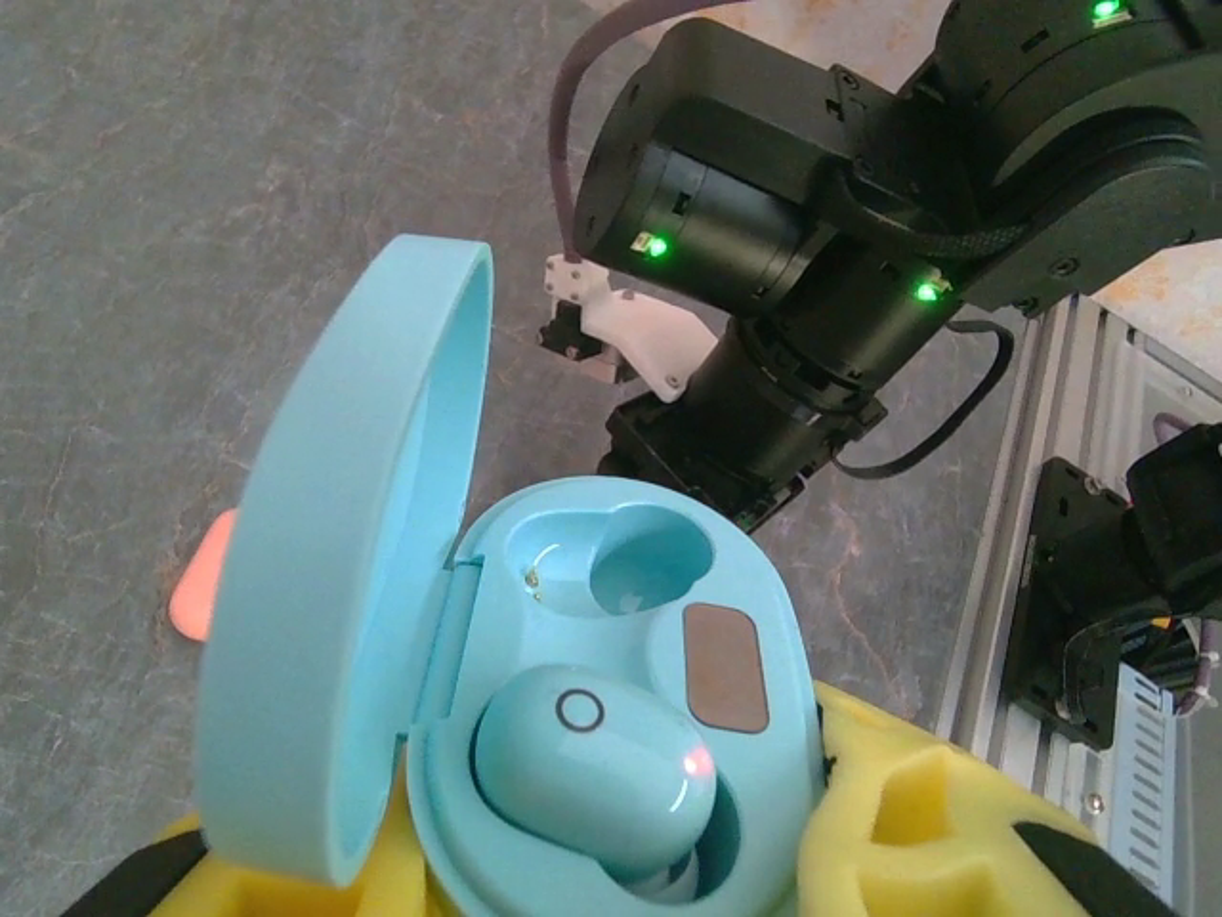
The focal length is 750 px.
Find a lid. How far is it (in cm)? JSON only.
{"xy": [354, 501], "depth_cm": 5.0}
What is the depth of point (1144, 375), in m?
0.635
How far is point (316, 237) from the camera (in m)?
0.432
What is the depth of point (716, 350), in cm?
28.3
